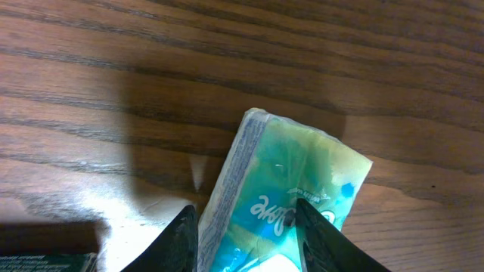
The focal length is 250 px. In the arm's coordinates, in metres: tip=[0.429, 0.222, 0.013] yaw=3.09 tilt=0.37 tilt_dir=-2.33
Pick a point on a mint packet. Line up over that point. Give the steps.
Mint packet: at (290, 162)
Where the gripper would land: (239, 224)
Gap right in the picture ≈ 0.015 m
Gap up in the picture ≈ 0.028 m
Picture right, in the arm's axes = (cos(yaw), sin(yaw)) = (cos(3.09), sin(3.09)) = (-0.999, 0.052)
Picture up, in the arm's axes = (-sin(yaw), cos(yaw)) = (-0.052, -0.999)
Move = gap right × picture right + gap up × picture up = 0.015 × (-0.999, 0.052) + 0.028 × (-0.052, -0.999) = (-0.016, -0.027) m
Target = tip + move = (0.429, 0.222) + (-0.016, -0.027) = (0.413, 0.195) m
Length of the move = √((-0.016)² + (-0.027)²) = 0.031 m
Lined up before moving (within 0.02 m)? 0.031 ≥ 0.02, so no
